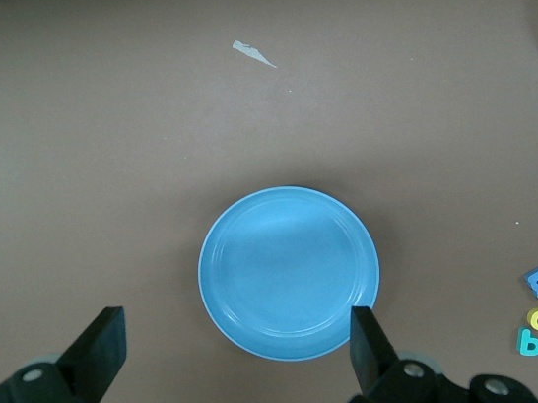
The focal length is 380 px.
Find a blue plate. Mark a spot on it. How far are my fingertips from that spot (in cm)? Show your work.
Where the fingertips would meet: at (239, 315), depth ≈ 16.4 cm
Blue plate: at (290, 259), depth ≈ 43.5 cm
Ahead = object depth - fingertip depth = 43.5 - 16.4 = 27.1 cm
Right of the fingertips ≈ 4.1 cm
Down from the fingertips ≈ 3.9 cm
Distance = √(ahead² + right² + down²) = √(27.1² + 4.1² + 3.9²) = 27.7 cm
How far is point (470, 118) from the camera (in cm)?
42.1
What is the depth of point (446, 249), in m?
0.435
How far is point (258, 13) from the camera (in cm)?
41.8
